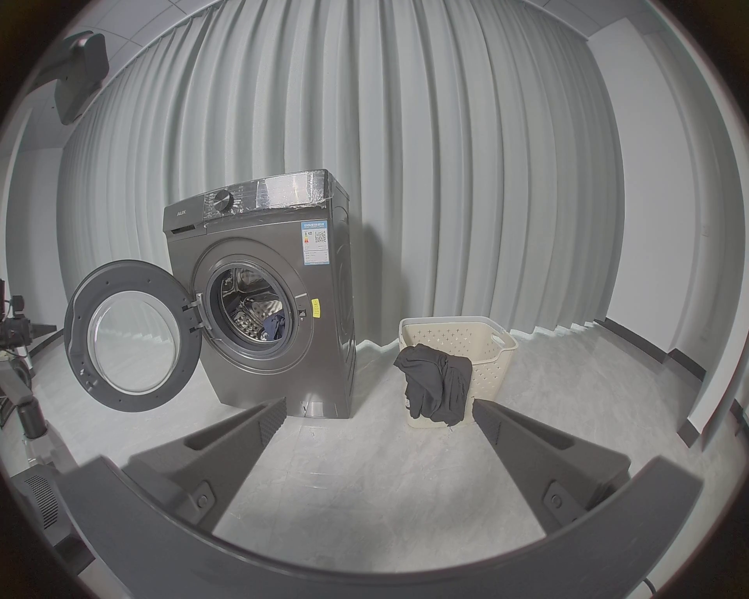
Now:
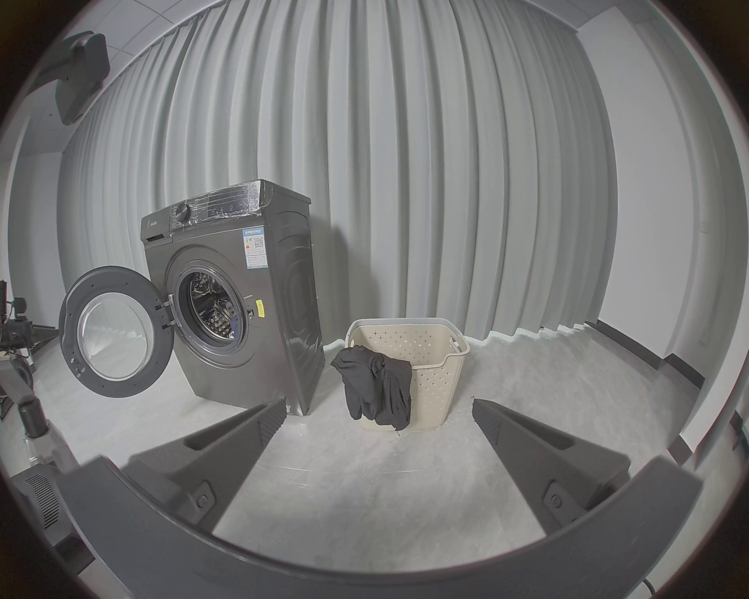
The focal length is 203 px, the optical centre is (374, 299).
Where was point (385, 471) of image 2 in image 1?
[440, 467]
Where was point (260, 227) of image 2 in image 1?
[323, 220]
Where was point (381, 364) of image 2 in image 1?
[444, 361]
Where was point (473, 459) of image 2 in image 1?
hidden
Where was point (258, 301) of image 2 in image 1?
[313, 300]
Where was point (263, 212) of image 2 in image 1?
[327, 204]
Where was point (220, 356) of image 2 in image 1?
[257, 360]
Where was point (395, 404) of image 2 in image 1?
[454, 400]
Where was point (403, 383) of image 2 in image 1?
[466, 378]
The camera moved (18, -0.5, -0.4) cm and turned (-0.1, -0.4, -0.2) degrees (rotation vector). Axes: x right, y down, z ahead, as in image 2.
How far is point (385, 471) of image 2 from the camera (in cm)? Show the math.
Match in image 1: (440, 467)
Lens distortion: too large to triangulate
Depth ≈ 52.0 cm
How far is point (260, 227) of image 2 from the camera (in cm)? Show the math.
Match in image 1: (323, 220)
Lens distortion: too large to triangulate
Depth ≈ 47.6 cm
